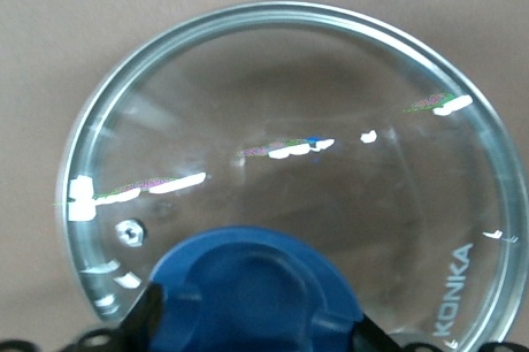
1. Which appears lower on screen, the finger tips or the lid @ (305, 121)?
the finger tips
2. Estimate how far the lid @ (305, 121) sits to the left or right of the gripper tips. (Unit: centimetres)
right 2 cm
